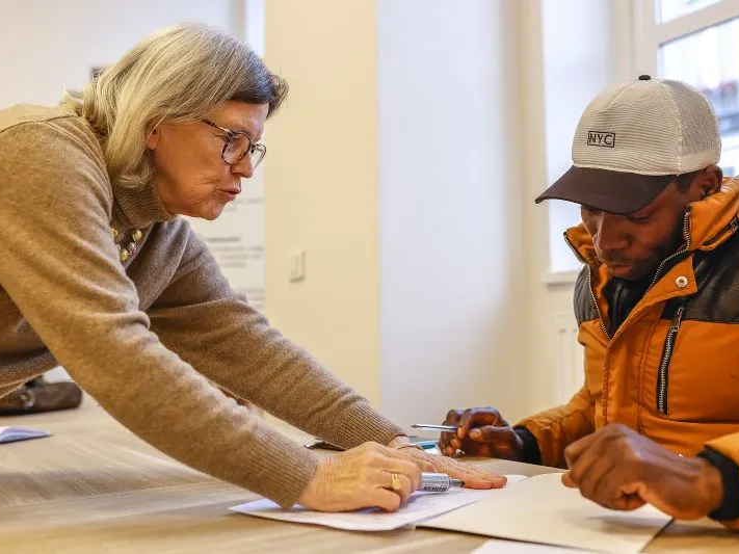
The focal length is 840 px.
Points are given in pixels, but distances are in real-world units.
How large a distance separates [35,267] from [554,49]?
2.31 m

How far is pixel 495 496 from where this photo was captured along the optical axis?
0.96 metres

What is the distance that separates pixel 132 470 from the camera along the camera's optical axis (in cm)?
130

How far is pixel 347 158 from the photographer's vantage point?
282cm

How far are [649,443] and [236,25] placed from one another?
13.8 ft

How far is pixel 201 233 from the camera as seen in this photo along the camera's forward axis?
424 centimetres

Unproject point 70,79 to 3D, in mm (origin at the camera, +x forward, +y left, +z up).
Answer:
(4219, 1486, 981)

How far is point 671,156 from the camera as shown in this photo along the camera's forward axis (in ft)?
3.83

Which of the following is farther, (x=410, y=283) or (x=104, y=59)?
(x=104, y=59)

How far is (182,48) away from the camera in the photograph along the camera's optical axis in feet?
3.75

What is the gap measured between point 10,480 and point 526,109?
2203mm

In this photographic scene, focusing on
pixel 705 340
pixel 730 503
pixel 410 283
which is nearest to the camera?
pixel 730 503

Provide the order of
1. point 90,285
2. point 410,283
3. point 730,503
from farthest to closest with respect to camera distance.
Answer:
point 410,283 → point 90,285 → point 730,503

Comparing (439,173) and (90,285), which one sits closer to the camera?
(90,285)

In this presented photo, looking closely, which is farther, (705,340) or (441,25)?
(441,25)

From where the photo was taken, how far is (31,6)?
13.6 feet

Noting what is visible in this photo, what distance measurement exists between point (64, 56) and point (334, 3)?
190cm

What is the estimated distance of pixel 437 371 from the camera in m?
2.78

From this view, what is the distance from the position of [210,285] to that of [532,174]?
1751mm

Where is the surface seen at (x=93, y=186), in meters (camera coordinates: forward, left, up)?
(1.00, 0.32, 0.11)

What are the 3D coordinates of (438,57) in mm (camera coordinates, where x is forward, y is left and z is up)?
(2821, -229, 733)

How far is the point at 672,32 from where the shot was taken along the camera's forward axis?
8.46 ft

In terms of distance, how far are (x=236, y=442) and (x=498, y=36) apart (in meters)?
2.33
